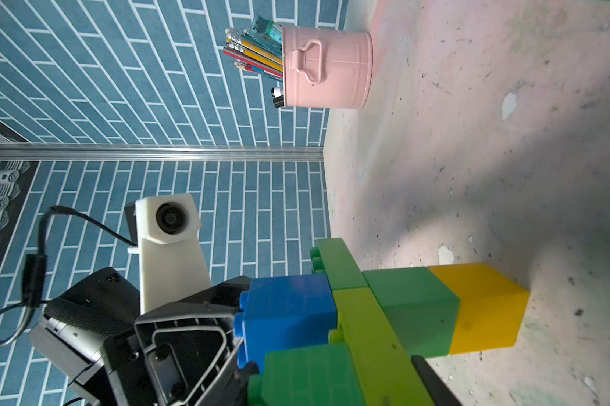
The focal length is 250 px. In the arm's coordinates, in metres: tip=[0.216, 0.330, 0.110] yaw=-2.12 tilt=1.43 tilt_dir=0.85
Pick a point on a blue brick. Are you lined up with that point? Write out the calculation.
Blue brick: at (289, 315)
Where the gripper would land if lowered straight down: (563, 342)
Error right in the picture ~ -0.012 m
Error up in the picture ~ 0.015 m
Picture right, in the arm's axes = (cos(yaw), sin(yaw)) = (cos(-2.12), sin(-2.12)) = (-0.522, -0.853)
Picture up, in the arm's axes = (-sin(yaw), cos(yaw)) = (0.853, -0.522)
Move = error right * picture right + error up * picture up = -0.012 * (-0.522, -0.853) + 0.015 * (0.853, -0.522) = (0.019, 0.002) m
New position = tip + move = (0.216, 0.330) + (0.019, 0.002) = (0.235, 0.332) m
Length of the move = sqrt(0.019**2 + 0.002**2) = 0.019 m
Lined up (within 0.02 m)? 0.019 < 0.02, so yes
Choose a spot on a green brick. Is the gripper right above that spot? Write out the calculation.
Green brick: at (308, 387)
Where the gripper would land if lowered straight down: (563, 342)
Error right in the picture ~ 0.019 m (measured parallel to the ground, though from here the point appears left of the landing spot)
Error up in the picture ~ 0.014 m (measured parallel to the ground, though from here the point appears below the landing spot)
Picture right, in the arm's axes = (cos(yaw), sin(yaw)) = (cos(-2.12), sin(-2.12)) = (-0.522, -0.853)
Picture up, in the arm's axes = (-sin(yaw), cos(yaw)) = (0.853, -0.522)
Move = error right * picture right + error up * picture up = 0.019 * (-0.522, -0.853) + 0.014 * (0.853, -0.522) = (0.002, -0.024) m
New position = tip + move = (0.216, 0.330) + (0.002, -0.024) = (0.218, 0.306) m
Length of the move = sqrt(0.002**2 + (-0.024)**2) = 0.024 m
Lined up (within 0.02 m)? 0.024 >= 0.02, so no
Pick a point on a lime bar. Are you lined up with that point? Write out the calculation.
Lime bar: at (373, 343)
Where the gripper would land if lowered straight down: (563, 342)
Error right in the picture ~ 0.008 m (measured parallel to the ground, though from here the point appears left of the landing spot)
Error up in the picture ~ 0.016 m
Picture right, in the arm's axes = (cos(yaw), sin(yaw)) = (cos(-2.12), sin(-2.12)) = (-0.522, -0.853)
Picture up, in the arm's axes = (-sin(yaw), cos(yaw)) = (0.853, -0.522)
Move = error right * picture right + error up * picture up = 0.008 * (-0.522, -0.853) + 0.016 * (0.853, -0.522) = (0.009, -0.015) m
New position = tip + move = (0.216, 0.330) + (0.009, -0.015) = (0.225, 0.315) m
Length of the move = sqrt(0.009**2 + (-0.015)**2) = 0.017 m
Lined up (within 0.02 m)? 0.017 < 0.02, so yes
